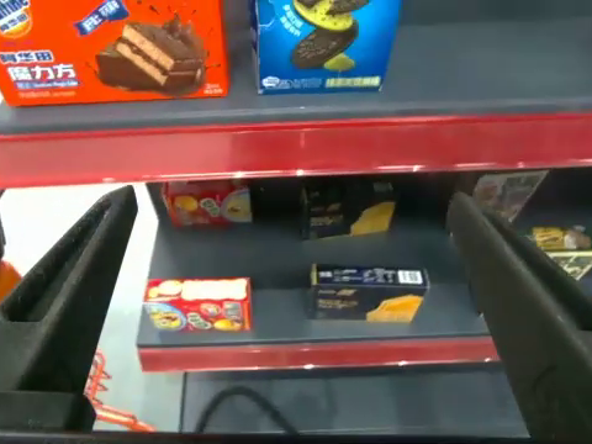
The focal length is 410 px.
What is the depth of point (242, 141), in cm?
28.6
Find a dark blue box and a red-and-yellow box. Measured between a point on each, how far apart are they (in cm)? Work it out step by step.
Dark blue box: pixel (369, 292), depth ≈ 58.1 cm
Red-and-yellow box: pixel (197, 306), depth ≈ 57.8 cm
Offset in the image plane ≈ 24.5 cm
Depth offset = 58.1 − 57.8 = 0.3 cm
Total distance = √(offset in the image plane² + depth offset²) = √(24.5² + 0.3²) = 24.5 cm
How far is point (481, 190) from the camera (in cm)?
63.7
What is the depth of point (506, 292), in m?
0.095
